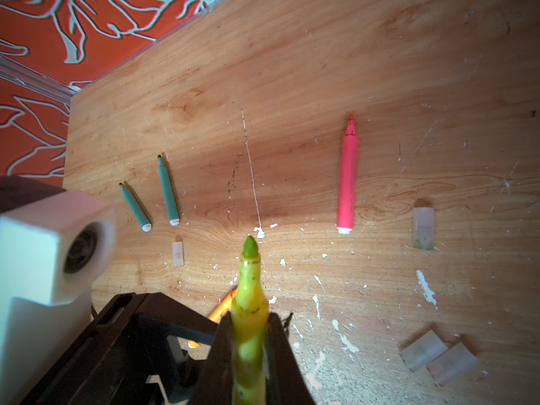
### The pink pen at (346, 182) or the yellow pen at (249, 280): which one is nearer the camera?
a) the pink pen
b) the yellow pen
b) the yellow pen

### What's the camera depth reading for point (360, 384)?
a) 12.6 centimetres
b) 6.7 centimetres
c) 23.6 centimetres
c) 23.6 centimetres

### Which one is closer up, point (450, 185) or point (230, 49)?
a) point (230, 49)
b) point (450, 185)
b) point (450, 185)

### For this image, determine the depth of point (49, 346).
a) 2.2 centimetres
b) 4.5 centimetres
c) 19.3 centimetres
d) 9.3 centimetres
d) 9.3 centimetres

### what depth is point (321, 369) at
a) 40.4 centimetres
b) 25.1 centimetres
b) 25.1 centimetres

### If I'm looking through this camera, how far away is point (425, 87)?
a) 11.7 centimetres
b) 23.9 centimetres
b) 23.9 centimetres

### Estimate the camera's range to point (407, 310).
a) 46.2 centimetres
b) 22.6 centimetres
b) 22.6 centimetres

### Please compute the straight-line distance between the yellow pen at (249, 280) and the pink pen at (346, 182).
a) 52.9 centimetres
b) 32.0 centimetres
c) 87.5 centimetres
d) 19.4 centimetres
d) 19.4 centimetres

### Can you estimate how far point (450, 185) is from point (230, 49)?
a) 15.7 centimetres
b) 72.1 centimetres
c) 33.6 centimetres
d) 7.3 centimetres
c) 33.6 centimetres

